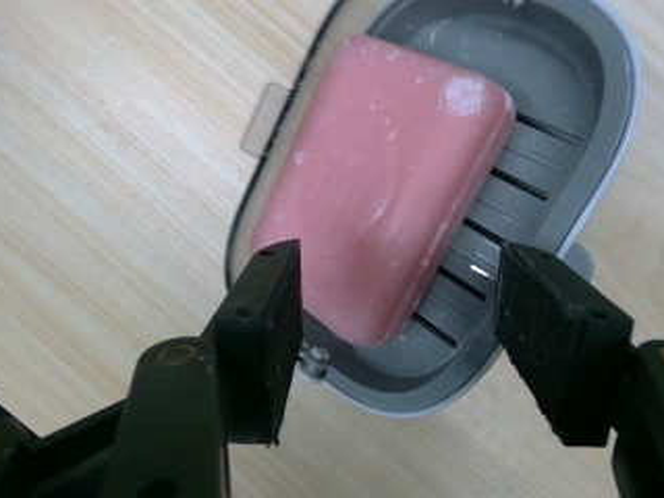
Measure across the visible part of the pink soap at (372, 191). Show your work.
Actual span ≈ 8.6 cm
Opposite edges: (311, 315), (438, 60)
Span in pixels = √((438 − 311)² + (315 − 60)²) = 285 px
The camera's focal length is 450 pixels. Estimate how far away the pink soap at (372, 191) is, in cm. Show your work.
Depth = focal length × actual span / span in pixels = 450 × 8.6 / 285 = 13.6 cm
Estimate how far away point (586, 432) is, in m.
0.076
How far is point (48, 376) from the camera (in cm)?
21.3
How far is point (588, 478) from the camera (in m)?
0.189
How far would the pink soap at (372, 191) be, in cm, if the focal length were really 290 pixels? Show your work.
Depth = focal length × actual span / span in pixels = 290 × 8.6 / 285 = 8.8 cm
